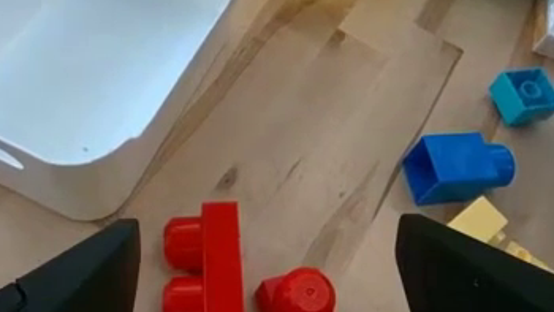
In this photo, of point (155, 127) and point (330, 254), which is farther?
point (330, 254)

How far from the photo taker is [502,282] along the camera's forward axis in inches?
3.07

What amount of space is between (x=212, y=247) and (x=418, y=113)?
0.607ft

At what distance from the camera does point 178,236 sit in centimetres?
25.5

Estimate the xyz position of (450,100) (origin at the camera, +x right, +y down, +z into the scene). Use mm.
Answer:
(120, -39, 371)

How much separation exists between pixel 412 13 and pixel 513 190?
0.157m

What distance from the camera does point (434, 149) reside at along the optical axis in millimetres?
307

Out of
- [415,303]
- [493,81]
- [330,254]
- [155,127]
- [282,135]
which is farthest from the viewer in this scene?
[493,81]

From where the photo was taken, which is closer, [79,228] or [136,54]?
[79,228]

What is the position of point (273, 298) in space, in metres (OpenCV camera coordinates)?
(-0.003, 0.068, 0.248)

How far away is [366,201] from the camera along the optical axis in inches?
12.46

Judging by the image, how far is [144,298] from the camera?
26.1 cm

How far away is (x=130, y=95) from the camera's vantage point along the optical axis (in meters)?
0.317

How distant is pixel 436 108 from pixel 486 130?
0.036m

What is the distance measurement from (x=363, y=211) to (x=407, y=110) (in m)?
0.088

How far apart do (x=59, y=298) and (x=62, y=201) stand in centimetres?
19.9

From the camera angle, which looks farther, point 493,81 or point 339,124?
point 493,81

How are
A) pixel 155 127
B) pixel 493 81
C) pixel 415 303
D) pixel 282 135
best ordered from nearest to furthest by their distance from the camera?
1. pixel 415 303
2. pixel 155 127
3. pixel 282 135
4. pixel 493 81

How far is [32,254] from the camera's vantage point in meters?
0.260

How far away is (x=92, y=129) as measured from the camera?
30.0 centimetres

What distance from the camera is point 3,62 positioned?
12.13 inches

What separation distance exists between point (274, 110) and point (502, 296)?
0.880 feet

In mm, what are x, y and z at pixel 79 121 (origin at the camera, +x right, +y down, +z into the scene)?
(-120, -21, 301)
